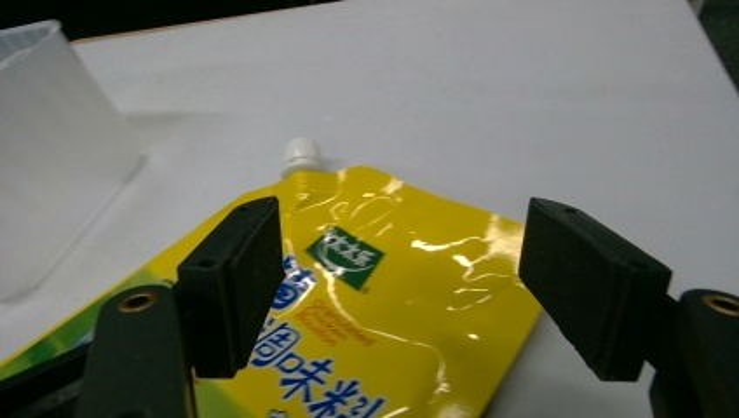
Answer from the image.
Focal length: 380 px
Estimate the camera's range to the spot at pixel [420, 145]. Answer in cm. 20.9
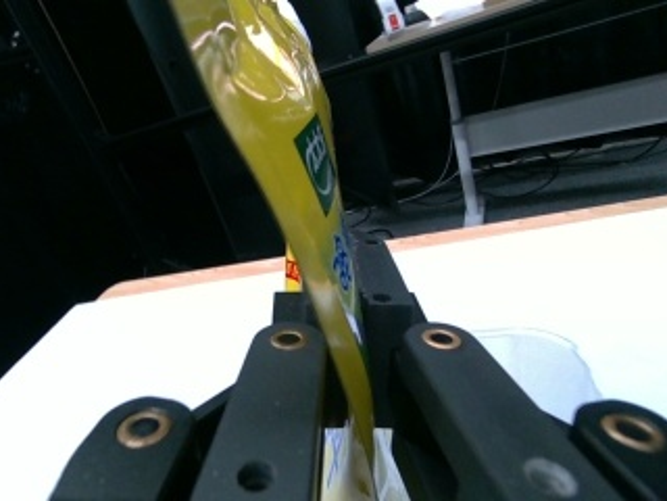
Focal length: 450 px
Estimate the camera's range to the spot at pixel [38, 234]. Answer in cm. 117.3
